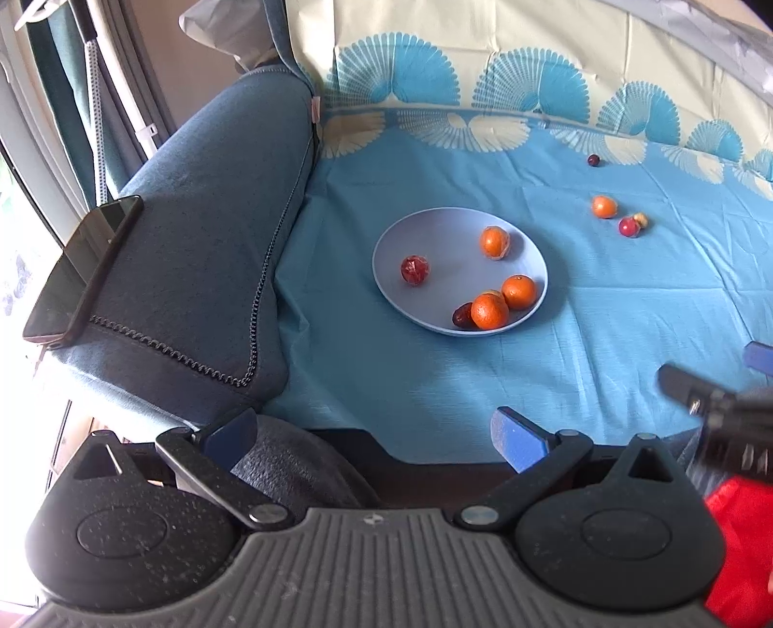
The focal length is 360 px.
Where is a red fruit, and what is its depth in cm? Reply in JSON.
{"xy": [414, 269], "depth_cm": 38.3}
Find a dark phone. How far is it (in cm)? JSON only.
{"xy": [85, 271], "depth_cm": 21.6}
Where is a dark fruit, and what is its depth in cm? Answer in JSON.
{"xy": [462, 317], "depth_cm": 34.7}
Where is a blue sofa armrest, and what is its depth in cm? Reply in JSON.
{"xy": [203, 232], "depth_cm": 29.2}
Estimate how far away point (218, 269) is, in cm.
29.4
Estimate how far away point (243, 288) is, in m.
0.325
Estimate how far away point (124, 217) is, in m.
0.252
